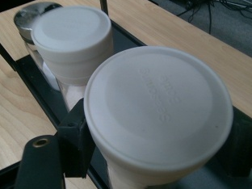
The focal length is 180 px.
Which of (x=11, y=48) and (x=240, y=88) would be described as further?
(x=11, y=48)

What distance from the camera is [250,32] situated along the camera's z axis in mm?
1410

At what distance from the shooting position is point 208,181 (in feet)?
0.615

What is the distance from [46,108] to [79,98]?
110mm

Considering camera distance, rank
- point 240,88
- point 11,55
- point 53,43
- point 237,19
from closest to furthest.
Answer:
point 53,43
point 240,88
point 11,55
point 237,19

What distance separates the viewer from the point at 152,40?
34.6 cm

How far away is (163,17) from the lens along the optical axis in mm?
392

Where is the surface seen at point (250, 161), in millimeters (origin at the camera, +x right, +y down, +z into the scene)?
(50, 27, 68)

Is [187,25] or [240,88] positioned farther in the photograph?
[187,25]

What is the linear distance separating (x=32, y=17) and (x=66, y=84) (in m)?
0.098

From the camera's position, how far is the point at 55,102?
251mm

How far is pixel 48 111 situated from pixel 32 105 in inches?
1.68

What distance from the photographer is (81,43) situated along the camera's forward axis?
11.4 cm

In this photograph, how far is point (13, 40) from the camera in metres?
0.353

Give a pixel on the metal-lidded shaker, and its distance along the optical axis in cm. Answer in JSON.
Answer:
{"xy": [34, 12], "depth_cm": 19.0}

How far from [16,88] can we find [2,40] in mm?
138

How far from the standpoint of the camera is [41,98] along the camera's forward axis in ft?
0.830

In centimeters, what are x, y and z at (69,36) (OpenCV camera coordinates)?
(-3.8, -3.9, 11.8)
